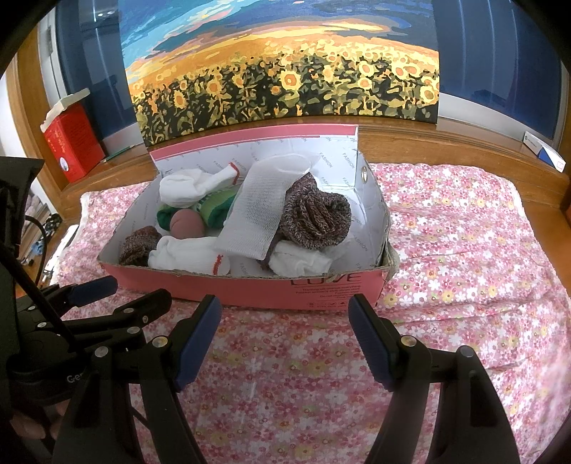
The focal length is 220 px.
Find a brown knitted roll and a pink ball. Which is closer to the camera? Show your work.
Brown knitted roll: pixel (317, 217), depth ≈ 14.7 cm
Pink ball: pixel (186, 223), depth ≈ 20.8 cm
Comparison: 14.7 < 20.8
Closer: brown knitted roll
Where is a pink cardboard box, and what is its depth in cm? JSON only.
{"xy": [271, 292], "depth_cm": 14.5}
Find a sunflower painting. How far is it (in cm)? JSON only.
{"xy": [285, 78], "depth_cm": 23.6}
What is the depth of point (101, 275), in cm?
22.6
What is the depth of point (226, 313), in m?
0.170
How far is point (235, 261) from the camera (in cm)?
20.4
